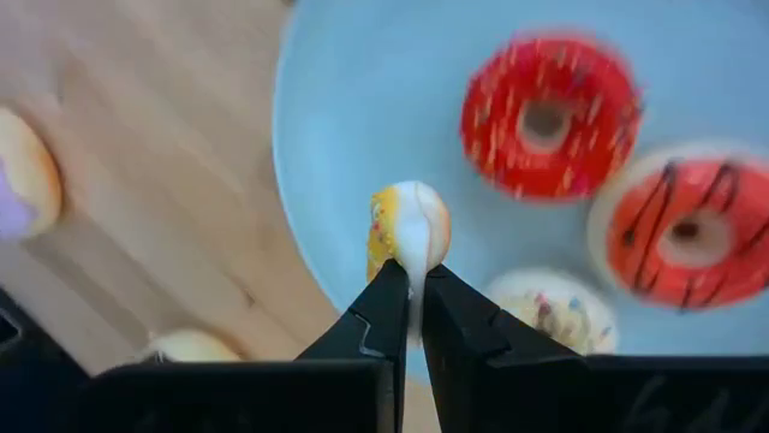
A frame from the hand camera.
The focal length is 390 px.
Input: If you slide a sheet of paper down over the printed photo from its top edge, which of the red mini donut at (550,110) or the small yellow toy donut at (410,233) gets hidden first?
Output: the red mini donut
Input: Sweeping your eyes across this photo in one direction, from which side, left or right, should you start so that the red mini donut at (550,110) is seen before the small yellow toy donut at (410,233)?
Output: right
Input: If the red mini donut at (550,110) started tipping sideways toward the yellow mini donut at (30,185), which side of the red mini donut at (550,110), right or left as the camera sees it, would need a brace?
Output: left
Input: Should the operator aim the camera further right or left to push the yellow mini donut at (30,185) out of the frame sooner?
Output: right
